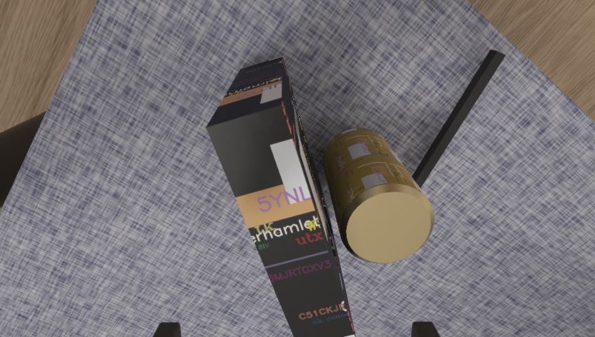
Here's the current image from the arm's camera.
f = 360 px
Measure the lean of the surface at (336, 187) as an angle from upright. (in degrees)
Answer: 0°
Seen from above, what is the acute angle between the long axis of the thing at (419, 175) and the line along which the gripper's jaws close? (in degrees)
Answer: 67°
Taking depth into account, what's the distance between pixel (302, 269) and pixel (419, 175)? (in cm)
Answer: 19 centimeters
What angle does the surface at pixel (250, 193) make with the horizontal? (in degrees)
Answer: 0°
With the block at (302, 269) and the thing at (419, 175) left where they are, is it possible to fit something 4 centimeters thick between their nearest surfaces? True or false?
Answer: true
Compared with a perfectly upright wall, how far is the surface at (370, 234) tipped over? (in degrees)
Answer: 90°
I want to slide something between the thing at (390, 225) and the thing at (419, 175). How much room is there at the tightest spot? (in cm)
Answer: 3 centimeters
